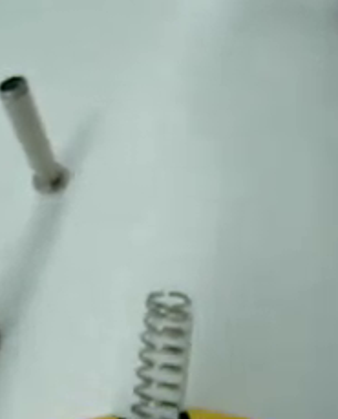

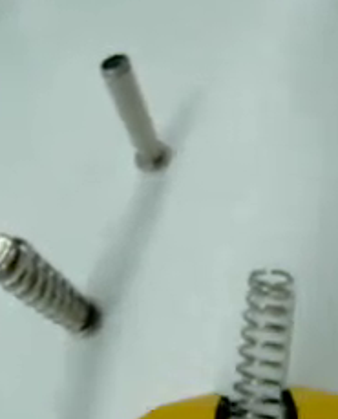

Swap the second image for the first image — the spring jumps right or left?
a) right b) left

b

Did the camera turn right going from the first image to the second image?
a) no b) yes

a

